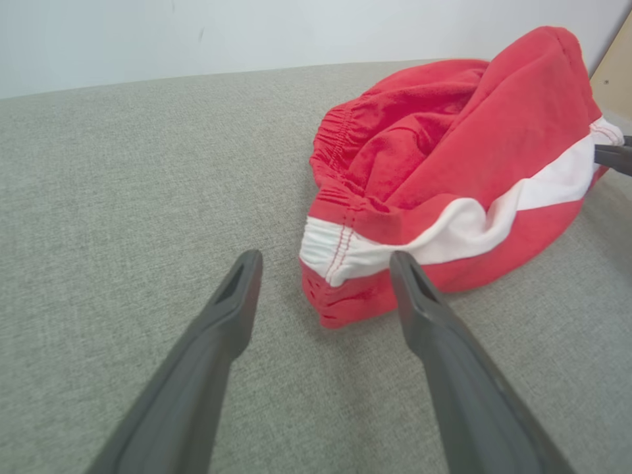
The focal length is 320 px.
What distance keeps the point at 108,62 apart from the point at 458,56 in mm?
722

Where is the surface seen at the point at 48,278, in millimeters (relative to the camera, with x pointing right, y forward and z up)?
(-118, 133, -18)

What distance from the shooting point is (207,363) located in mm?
68

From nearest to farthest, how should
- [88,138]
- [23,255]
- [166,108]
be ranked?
1. [23,255]
2. [88,138]
3. [166,108]

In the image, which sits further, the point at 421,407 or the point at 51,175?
the point at 51,175

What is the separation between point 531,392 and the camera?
0.458 feet

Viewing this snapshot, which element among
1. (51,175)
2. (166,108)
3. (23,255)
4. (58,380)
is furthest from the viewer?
(166,108)

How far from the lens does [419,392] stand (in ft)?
0.432

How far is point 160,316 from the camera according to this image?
131mm

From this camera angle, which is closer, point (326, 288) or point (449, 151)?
point (326, 288)

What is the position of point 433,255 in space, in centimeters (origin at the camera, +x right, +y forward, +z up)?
(4.9, 13.2, -0.8)

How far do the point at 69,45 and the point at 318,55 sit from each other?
386 millimetres

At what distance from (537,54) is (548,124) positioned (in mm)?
53

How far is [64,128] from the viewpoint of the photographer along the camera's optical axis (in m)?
0.219

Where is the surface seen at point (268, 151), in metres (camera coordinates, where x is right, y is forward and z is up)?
(-0.034, 0.226, 0.060)

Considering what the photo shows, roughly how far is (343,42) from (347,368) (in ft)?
2.059

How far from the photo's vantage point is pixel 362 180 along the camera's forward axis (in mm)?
172

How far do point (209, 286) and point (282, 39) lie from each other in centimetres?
53.4

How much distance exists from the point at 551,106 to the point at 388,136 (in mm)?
119

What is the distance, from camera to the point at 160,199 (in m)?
0.176

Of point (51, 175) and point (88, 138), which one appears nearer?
point (51, 175)

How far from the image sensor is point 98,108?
24.7 centimetres

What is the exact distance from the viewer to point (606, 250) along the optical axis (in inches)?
8.47
